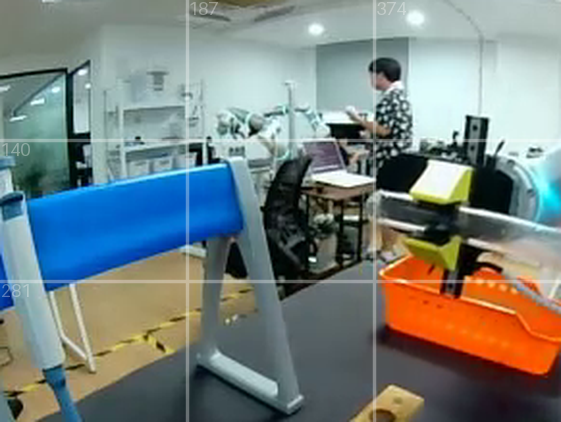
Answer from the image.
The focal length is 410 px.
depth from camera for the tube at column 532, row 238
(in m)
~0.18 m
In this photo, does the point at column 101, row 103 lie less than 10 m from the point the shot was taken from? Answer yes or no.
Yes
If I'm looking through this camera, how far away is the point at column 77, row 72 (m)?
~5.04 m
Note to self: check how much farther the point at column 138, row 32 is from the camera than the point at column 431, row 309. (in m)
~3.92 m
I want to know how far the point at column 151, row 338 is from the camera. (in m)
~2.11 m
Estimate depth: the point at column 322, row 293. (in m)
~0.74 m
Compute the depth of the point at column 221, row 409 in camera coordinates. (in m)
~0.42 m
